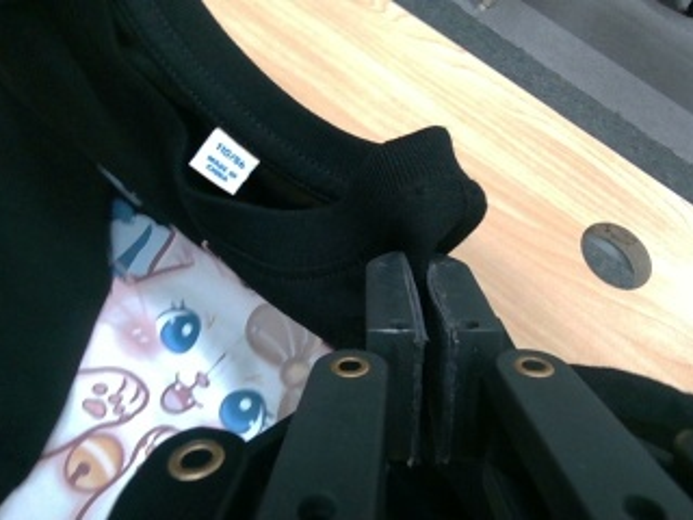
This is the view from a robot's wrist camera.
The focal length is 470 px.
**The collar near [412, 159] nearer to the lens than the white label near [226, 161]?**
Yep.

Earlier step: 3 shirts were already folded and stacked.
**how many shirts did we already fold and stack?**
3 shirts

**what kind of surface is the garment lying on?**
A light wood-grain tabletop

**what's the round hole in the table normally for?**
It's normally for passing cables through the desk.

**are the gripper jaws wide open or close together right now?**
The jaws are close together, with only a narrow gap at most between them.

